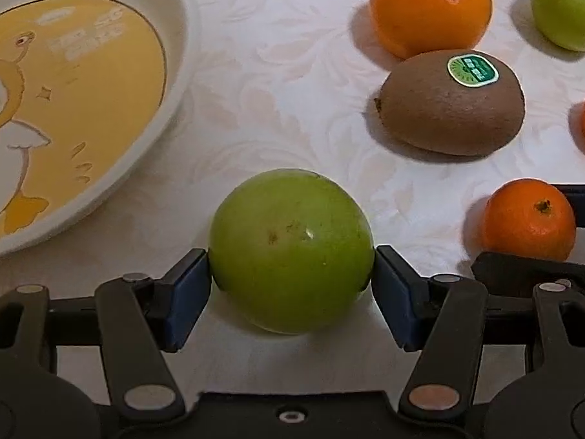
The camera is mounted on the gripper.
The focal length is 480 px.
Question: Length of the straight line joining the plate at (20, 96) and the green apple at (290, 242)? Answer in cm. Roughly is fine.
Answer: ~18 cm

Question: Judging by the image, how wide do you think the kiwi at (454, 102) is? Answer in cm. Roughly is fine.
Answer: Maybe 4 cm.

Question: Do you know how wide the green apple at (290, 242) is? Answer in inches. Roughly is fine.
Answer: It's about 2 in across.

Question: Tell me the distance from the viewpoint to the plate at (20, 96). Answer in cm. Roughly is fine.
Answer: It's 22 cm away.

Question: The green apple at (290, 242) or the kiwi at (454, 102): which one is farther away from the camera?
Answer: The kiwi, by depth.

